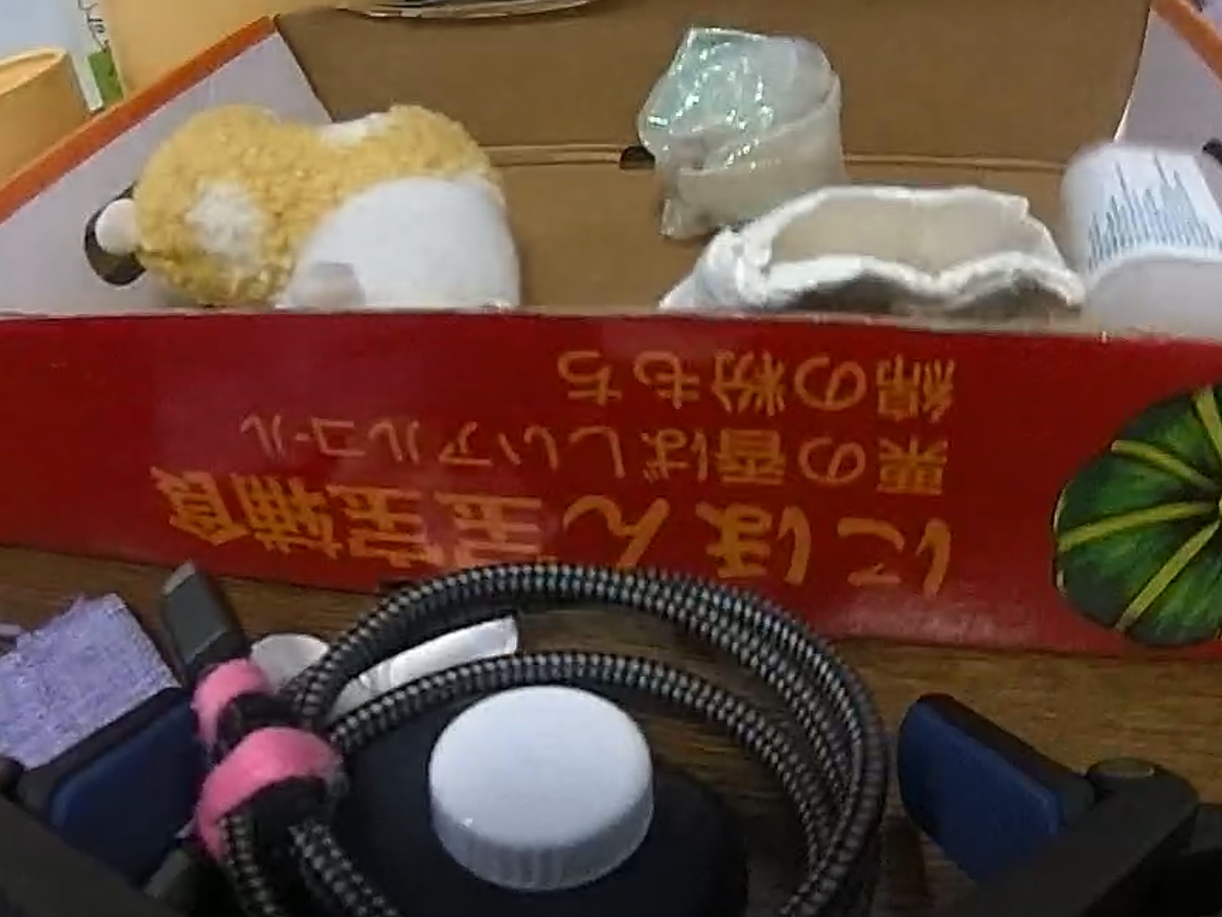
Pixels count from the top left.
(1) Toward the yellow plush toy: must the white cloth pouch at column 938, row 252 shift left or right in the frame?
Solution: left
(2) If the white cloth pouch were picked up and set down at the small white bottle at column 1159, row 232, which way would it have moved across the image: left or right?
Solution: right
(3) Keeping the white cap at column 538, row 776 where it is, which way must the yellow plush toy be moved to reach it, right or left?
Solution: right
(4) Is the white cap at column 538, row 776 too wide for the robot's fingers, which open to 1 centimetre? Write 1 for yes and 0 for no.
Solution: 1
